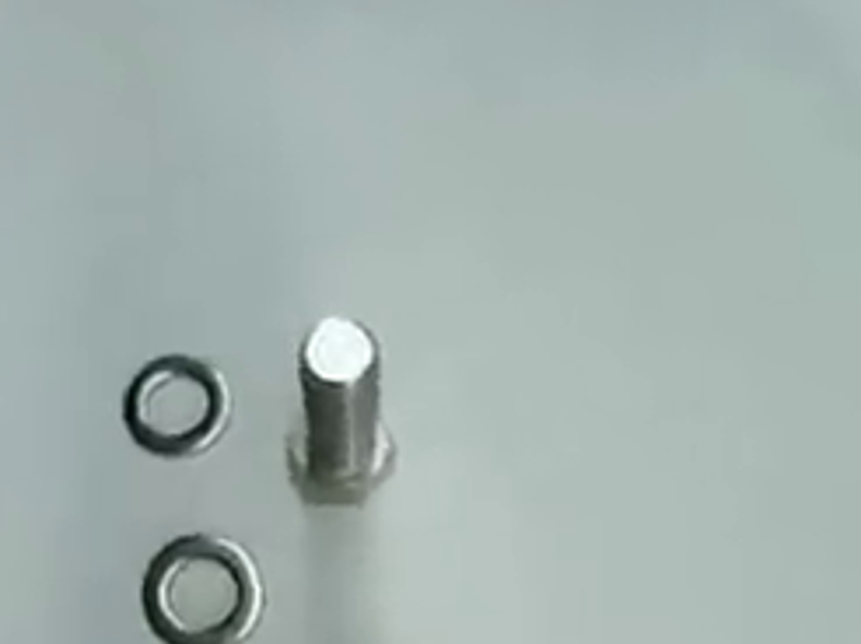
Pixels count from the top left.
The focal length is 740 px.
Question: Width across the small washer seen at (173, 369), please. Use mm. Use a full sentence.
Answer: The width across the small washer seen at (173, 369) works out to 36 mm.

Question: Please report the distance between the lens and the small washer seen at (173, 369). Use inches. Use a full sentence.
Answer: The range from the camera to the small washer seen at (173, 369) is 9.7 in.

